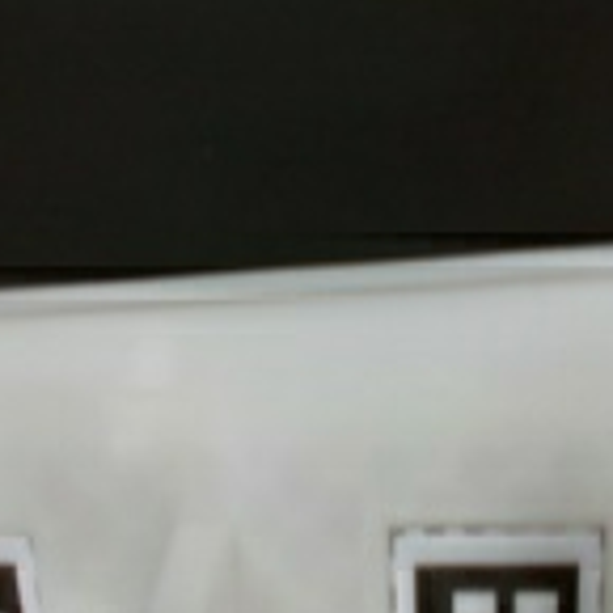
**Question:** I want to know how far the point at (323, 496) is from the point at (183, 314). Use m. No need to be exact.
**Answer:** 0.02 m

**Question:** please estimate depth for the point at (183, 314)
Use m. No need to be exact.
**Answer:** 0.08 m

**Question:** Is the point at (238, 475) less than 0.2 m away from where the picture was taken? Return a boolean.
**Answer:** true

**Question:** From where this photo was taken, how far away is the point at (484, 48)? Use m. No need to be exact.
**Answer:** 0.09 m

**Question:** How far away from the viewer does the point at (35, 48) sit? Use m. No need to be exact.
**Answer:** 0.09 m

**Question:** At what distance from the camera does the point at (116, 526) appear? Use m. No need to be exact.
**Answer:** 0.09 m

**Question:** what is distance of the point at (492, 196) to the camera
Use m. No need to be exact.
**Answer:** 0.09 m

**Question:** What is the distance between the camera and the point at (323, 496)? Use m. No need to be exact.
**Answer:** 0.08 m

